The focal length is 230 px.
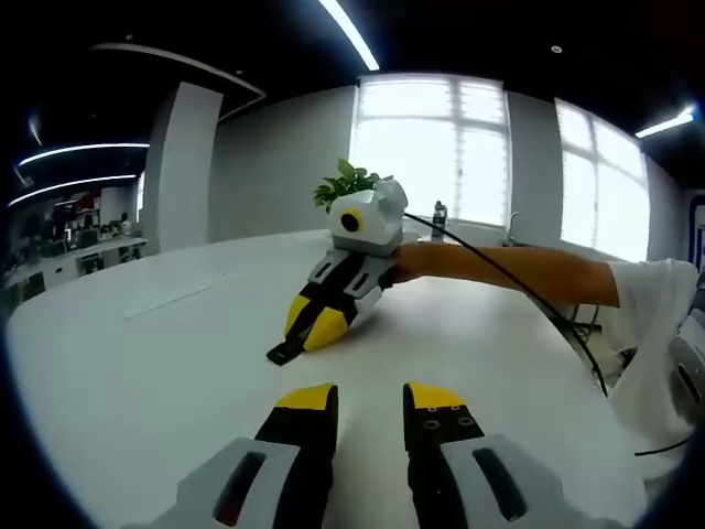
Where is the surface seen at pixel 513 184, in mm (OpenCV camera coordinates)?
(1557, -944, 1891)

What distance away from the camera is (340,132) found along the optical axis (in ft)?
7.393

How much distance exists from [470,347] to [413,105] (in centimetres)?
273.8

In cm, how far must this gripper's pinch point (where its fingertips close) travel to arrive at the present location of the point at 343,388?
5.0

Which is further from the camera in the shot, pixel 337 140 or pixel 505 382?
pixel 337 140

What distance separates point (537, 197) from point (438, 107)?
143.4 centimetres

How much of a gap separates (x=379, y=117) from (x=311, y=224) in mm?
1484

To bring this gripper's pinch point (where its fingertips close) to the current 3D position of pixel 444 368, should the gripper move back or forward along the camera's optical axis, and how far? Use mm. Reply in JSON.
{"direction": "forward", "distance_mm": 63}

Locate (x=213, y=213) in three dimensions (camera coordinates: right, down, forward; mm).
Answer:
(-2279, -969, 2952)

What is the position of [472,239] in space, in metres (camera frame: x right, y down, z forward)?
(1.141, -0.383, 2.217)

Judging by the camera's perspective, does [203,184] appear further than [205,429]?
Yes

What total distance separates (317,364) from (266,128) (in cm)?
330.3

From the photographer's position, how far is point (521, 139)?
67.81 inches

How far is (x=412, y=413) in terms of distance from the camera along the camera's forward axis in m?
0.082

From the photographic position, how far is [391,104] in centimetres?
210.9

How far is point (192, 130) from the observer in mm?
1692

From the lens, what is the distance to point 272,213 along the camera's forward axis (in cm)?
267.5

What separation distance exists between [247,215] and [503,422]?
128.39 inches

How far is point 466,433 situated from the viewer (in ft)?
0.199

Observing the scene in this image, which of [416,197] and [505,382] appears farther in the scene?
[416,197]

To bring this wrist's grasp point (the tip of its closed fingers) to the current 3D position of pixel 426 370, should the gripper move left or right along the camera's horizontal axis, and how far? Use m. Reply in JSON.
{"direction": "right", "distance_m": 0.058}

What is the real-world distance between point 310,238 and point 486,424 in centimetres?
102.2

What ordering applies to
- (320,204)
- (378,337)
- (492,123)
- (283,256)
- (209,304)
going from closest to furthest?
1. (378,337)
2. (209,304)
3. (283,256)
4. (320,204)
5. (492,123)

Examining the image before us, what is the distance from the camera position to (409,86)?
1977 millimetres

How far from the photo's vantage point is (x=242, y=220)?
2.823 m

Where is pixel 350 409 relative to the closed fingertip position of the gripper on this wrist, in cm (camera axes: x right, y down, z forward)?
(-0.5, 3.9, 1.5)

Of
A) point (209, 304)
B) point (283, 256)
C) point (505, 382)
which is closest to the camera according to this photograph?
point (505, 382)
